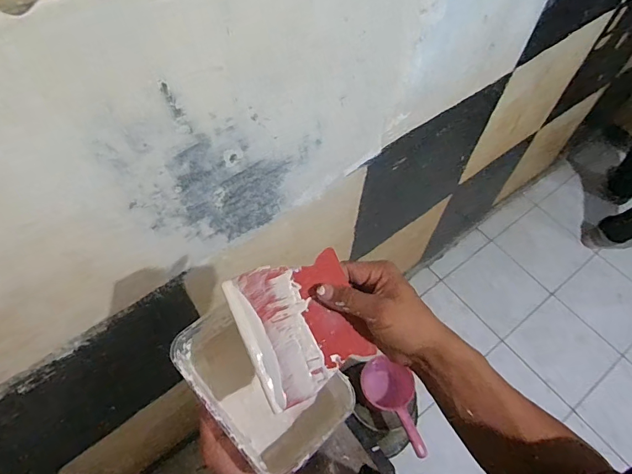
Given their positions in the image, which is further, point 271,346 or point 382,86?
point 382,86

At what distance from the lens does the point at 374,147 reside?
0.737 m

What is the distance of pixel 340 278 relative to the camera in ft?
1.307

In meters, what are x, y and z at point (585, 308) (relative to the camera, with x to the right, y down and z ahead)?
(0.998, 0.265, 1.576)

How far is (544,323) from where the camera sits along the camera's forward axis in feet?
5.282

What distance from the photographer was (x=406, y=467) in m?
1.241

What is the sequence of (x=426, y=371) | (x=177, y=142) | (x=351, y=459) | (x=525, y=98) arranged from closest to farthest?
1. (x=426, y=371)
2. (x=177, y=142)
3. (x=351, y=459)
4. (x=525, y=98)

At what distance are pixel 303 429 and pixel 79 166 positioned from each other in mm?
336

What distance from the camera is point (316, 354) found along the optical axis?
0.383 metres

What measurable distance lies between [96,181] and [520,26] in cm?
75.3

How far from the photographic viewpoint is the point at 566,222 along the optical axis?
174.5 cm

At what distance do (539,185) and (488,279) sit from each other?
0.468 metres

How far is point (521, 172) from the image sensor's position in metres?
1.623

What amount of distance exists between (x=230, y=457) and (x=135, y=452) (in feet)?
2.770

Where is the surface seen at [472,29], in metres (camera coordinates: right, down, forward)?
(0.246, -0.326, 0.669)

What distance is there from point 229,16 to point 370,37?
8.35 inches

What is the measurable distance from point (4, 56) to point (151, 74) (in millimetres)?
108

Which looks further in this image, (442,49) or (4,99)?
(442,49)

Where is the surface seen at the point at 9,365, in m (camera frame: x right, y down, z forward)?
(-0.370, 0.156, 0.514)

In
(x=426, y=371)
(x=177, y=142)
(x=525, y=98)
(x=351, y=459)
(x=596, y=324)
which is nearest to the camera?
(x=426, y=371)

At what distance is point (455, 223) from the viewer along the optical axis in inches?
65.65

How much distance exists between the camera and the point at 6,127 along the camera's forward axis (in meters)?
0.329
